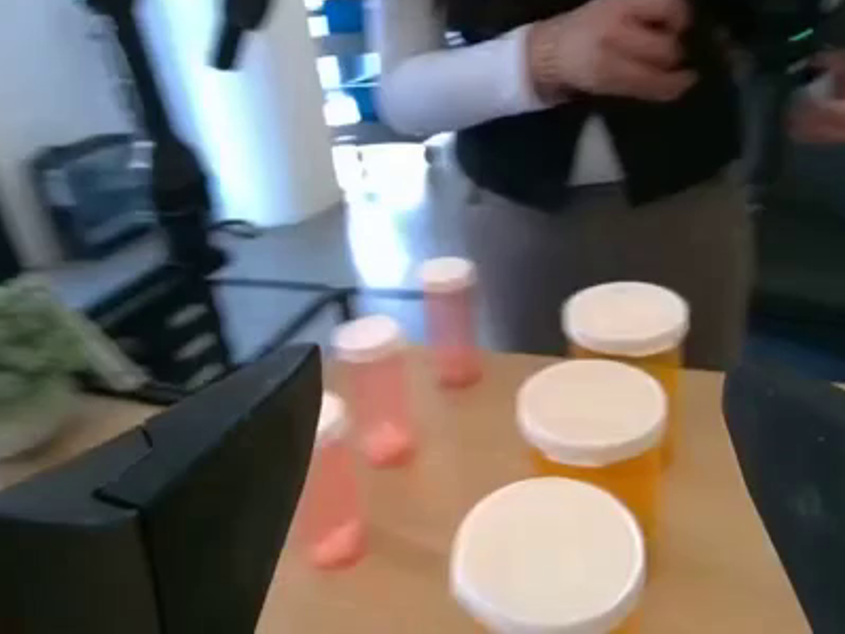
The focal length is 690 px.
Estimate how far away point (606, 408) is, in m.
0.258
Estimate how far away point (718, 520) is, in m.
0.284
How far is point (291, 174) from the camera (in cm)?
290.3
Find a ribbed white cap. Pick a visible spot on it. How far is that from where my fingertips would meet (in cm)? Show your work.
Where the fingertips would meet: pixel (526, 378), depth ≈ 11.0 cm
Ribbed white cap: pixel (623, 319), depth ≈ 32.4 cm
Forward = object depth - fingertip depth = 32.4 - 11.0 = 21.4 cm
Right of the fingertips ≈ 6.5 cm
Down from the fingertips ≈ 1.0 cm
Straight-line distance = √(forward² + right² + down²) = √(21.4² + 6.5² + 1.0²) = 22.4 cm
